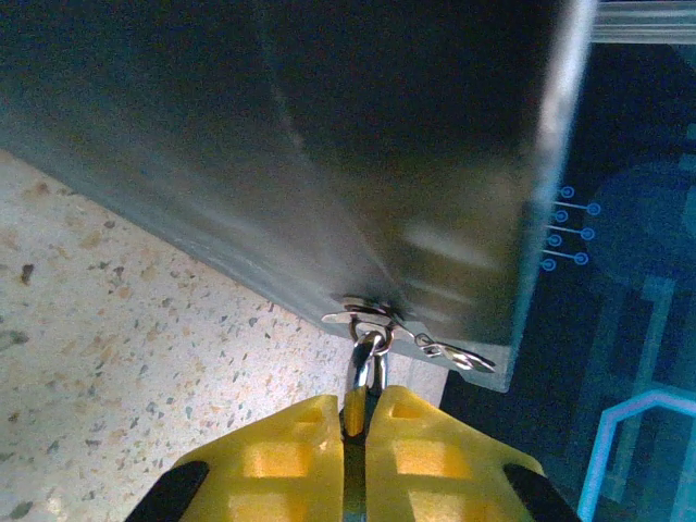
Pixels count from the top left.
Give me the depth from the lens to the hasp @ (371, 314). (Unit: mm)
99 mm
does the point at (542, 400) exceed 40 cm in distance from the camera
yes
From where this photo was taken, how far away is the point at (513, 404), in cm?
60.7 cm
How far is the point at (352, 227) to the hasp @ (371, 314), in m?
0.036 m
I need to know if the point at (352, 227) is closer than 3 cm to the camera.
no
